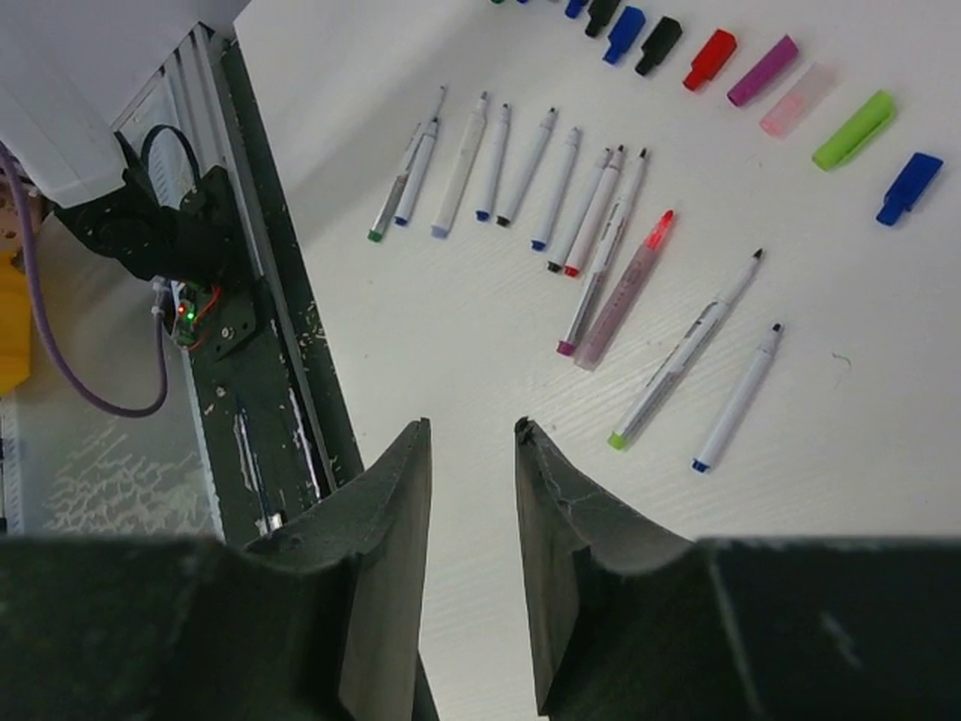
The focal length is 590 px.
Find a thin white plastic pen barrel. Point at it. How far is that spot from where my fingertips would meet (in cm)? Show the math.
Where the fingertips would meet: at (473, 428), depth ≈ 14.9 cm
Thin white plastic pen barrel: at (478, 119), depth ≈ 42.4 cm
Forward = object depth - fingertip depth = 42.4 - 14.9 = 27.5 cm
Right of the fingertips ≈ 0.0 cm
Down from the fingertips ≈ -19.3 cm
Straight-line distance = √(forward² + right² + down²) = √(27.5² + 0.0² + (-19.3)²) = 33.6 cm
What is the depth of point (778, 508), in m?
0.293
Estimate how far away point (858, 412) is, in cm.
28.1
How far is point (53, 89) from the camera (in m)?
0.369
